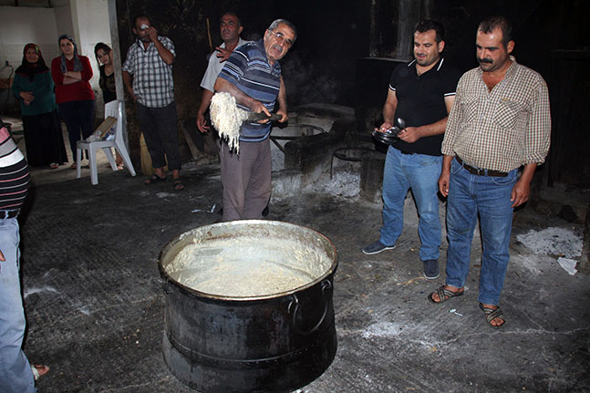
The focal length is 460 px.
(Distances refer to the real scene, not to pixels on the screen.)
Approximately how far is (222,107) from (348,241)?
2.17 meters

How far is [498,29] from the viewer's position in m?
3.10

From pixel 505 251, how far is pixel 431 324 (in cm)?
80

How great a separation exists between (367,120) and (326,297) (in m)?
4.41

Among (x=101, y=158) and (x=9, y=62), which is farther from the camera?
(x=9, y=62)

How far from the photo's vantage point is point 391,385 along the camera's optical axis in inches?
118

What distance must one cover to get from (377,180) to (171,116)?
307cm

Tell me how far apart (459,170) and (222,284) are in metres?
2.01

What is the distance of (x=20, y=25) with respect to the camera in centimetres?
1531

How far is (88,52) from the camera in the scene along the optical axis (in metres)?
13.6

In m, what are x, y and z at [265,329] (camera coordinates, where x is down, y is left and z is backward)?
(0.76, 0.17, -2.64)

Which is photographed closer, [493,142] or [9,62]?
[493,142]

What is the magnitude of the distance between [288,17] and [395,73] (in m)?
4.49

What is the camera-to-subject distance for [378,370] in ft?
10.3

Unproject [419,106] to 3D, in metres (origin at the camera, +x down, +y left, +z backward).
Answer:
(-0.80, -1.10, -4.13)

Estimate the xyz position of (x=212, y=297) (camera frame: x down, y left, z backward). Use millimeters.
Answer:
(550, 451, -2518)

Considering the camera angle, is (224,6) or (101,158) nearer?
(224,6)

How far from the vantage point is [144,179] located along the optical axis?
23.4 ft

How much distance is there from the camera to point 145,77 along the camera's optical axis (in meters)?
6.36

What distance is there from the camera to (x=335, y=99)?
8.42m

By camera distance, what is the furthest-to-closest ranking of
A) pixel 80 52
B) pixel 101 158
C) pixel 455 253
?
1. pixel 80 52
2. pixel 101 158
3. pixel 455 253

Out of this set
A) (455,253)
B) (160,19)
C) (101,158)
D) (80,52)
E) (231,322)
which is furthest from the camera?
(80,52)

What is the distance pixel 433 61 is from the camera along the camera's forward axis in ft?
13.1
